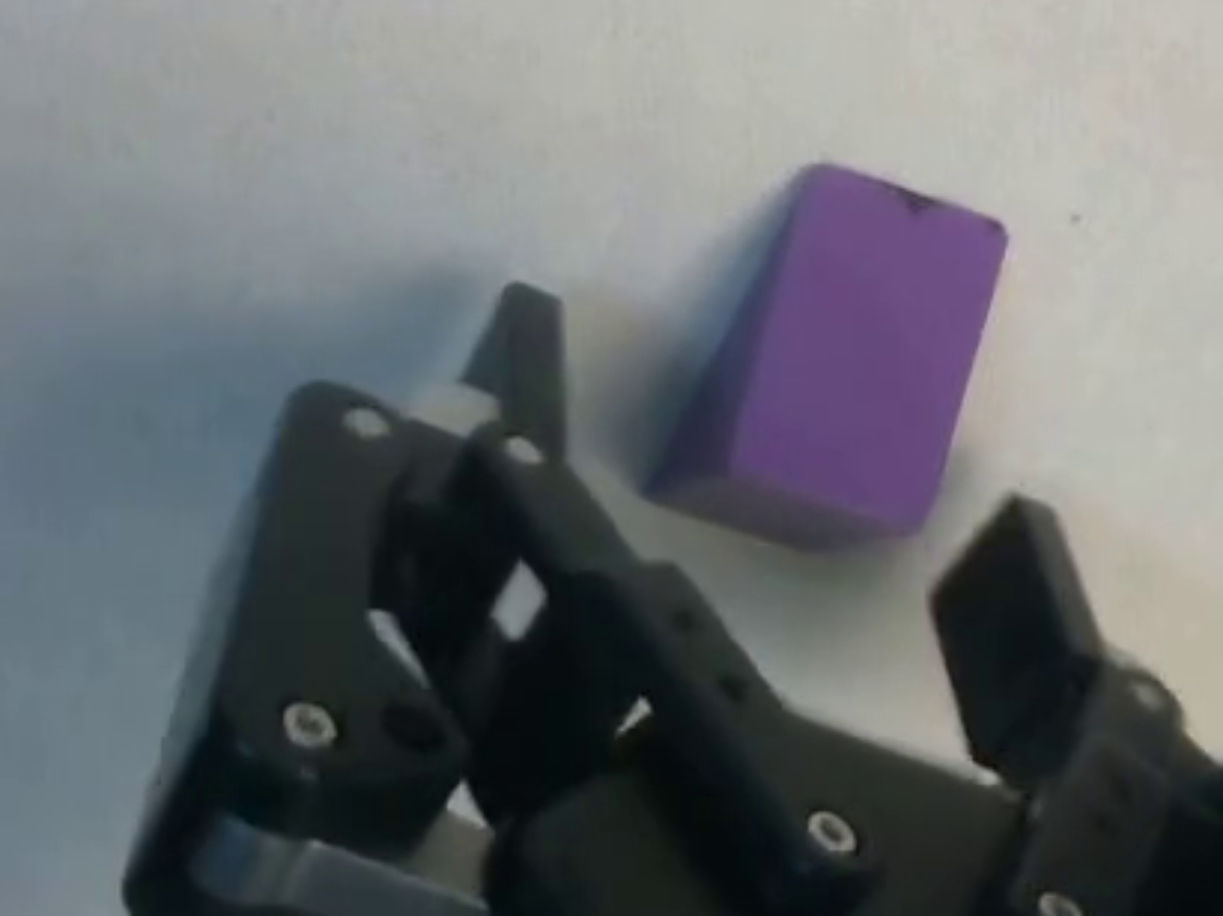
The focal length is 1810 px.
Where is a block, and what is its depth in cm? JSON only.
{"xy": [830, 356], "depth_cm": 23.6}
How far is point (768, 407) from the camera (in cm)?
23.4
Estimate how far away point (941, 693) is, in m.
0.302
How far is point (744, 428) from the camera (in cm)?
23.4
